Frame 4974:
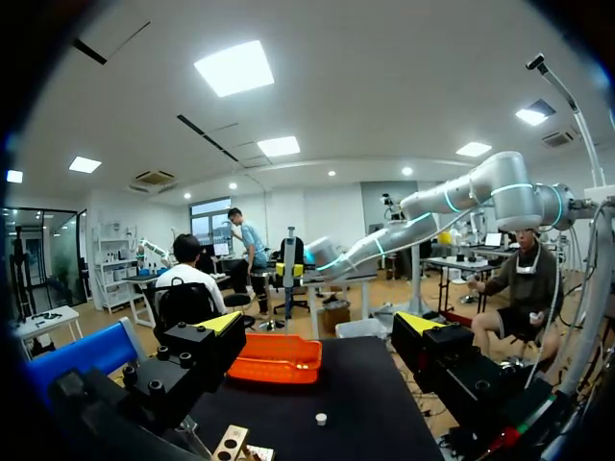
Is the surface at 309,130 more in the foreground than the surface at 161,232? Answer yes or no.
yes
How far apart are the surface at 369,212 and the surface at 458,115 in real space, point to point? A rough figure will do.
12 ft
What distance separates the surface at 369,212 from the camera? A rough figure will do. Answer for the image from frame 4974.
17 ft
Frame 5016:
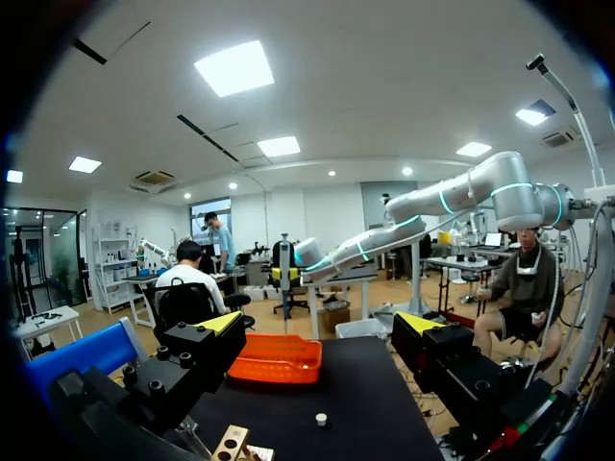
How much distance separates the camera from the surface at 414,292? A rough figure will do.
7 ft
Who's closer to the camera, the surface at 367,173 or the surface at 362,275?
the surface at 362,275
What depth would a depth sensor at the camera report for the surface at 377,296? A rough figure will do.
11 ft
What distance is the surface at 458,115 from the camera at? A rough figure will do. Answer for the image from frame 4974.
6 ft
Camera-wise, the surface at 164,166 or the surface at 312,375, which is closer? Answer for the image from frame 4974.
the surface at 312,375
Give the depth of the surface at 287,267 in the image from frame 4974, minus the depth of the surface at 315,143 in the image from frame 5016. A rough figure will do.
-9 ft
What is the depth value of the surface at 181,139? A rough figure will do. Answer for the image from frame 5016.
7 ft
